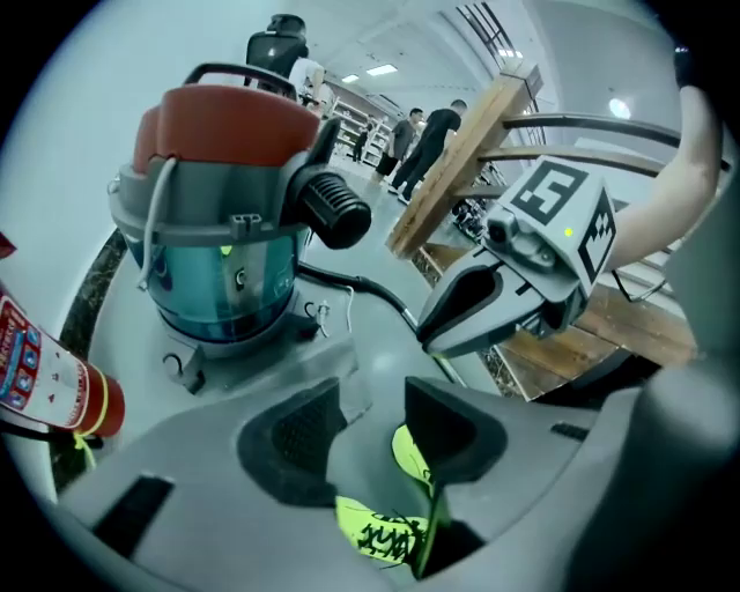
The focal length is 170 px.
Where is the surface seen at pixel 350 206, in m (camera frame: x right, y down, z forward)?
(-0.015, -0.067, 0.124)

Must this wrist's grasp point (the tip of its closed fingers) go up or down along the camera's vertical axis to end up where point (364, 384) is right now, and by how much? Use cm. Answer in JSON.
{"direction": "down", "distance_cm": 18.7}

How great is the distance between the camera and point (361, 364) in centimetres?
46.8

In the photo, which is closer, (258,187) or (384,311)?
(258,187)

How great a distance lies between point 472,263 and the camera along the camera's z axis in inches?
6.36

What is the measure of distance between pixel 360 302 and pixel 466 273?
486 mm

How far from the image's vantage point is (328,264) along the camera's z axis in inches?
26.78

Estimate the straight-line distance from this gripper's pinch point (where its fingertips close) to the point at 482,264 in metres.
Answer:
0.14

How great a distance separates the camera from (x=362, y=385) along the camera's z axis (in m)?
0.42

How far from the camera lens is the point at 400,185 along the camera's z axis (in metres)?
2.30

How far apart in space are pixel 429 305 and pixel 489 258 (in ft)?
0.25

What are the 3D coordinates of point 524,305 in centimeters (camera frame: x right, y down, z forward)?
(11.0, 0.9, 10.1)

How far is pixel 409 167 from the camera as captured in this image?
207.9cm

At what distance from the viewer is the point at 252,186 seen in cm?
12.7

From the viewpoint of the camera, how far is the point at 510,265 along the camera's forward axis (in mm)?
123

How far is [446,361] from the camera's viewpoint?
1.958ft

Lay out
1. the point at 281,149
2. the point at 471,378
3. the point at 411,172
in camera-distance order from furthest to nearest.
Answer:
the point at 411,172, the point at 471,378, the point at 281,149

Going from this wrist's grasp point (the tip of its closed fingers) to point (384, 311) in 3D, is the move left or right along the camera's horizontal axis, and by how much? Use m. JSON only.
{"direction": "right", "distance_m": 0.044}

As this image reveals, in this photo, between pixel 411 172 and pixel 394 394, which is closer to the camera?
pixel 394 394

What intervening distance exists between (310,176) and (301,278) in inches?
18.57

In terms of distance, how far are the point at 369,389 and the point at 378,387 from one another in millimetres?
29

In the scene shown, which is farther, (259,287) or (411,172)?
(411,172)

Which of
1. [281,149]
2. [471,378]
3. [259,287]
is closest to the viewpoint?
[281,149]

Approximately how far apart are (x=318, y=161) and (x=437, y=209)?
829 millimetres

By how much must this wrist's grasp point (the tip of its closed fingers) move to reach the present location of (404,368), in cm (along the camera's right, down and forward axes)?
(9.8, 18.3, 41.5)

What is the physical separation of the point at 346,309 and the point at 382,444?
40.3 centimetres

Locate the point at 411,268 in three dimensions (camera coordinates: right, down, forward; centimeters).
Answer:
(23.8, -14.9, 101.0)
